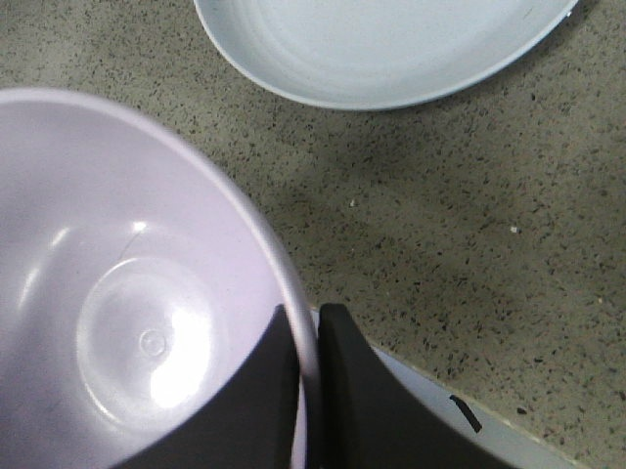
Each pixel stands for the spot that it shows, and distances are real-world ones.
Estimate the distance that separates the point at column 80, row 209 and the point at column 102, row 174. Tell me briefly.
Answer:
About 0.7 in apart.
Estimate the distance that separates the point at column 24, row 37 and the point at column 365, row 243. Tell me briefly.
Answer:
About 11.4 in apart.
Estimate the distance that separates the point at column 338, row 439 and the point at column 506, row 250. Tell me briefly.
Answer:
About 6.6 in apart.
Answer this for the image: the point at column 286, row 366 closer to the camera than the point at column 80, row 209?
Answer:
yes
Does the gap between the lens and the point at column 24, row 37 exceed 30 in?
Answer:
no
